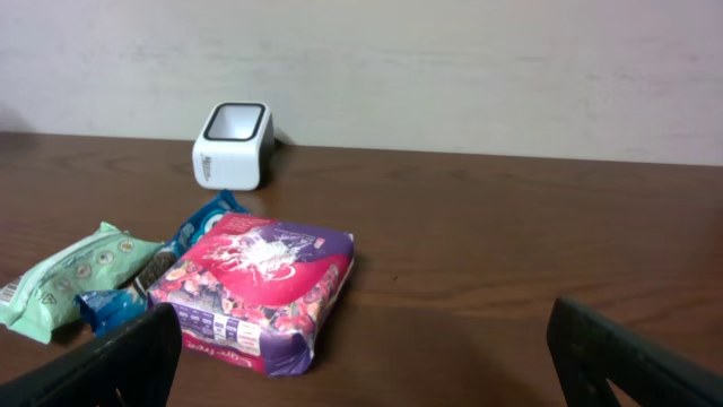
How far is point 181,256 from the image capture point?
31.8cm

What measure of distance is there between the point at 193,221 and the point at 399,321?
0.220 metres

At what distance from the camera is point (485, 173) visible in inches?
20.89

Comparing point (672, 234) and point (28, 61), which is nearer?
point (672, 234)

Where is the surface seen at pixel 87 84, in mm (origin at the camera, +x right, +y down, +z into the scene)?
(-447, -194, 599)

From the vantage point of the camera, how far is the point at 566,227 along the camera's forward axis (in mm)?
416

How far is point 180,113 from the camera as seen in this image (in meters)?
0.607

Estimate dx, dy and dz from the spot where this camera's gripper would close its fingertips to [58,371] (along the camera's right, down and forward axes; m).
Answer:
(-0.052, -0.005, -0.031)

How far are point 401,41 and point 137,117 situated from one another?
457 mm

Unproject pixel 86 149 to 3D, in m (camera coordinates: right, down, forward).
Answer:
(-0.456, -0.087, 0.609)

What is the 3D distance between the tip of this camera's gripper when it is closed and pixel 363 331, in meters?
0.212

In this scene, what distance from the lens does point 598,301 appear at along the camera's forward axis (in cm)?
32.0

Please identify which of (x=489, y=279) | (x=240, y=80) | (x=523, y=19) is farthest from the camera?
(x=240, y=80)

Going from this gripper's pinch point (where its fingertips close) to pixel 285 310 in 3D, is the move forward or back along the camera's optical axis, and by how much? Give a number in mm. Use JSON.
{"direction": "forward", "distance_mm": 152}

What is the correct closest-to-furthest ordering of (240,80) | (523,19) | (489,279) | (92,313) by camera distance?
(92,313) → (489,279) → (523,19) → (240,80)

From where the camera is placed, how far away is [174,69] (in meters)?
0.570

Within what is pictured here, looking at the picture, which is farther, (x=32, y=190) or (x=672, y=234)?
(x=32, y=190)

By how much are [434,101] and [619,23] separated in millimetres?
250

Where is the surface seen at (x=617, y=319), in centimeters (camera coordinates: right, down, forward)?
(21.6, 9.8, 30.2)

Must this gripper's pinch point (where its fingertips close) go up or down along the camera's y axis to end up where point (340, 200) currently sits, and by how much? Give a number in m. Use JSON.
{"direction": "up", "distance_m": 0.037}

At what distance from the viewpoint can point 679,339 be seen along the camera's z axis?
0.286 meters

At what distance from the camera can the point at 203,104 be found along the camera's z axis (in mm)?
594

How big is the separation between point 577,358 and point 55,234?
50.9cm

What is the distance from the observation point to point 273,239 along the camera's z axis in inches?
11.80

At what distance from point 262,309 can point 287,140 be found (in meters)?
0.407

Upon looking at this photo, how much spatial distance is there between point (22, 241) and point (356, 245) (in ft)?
1.205
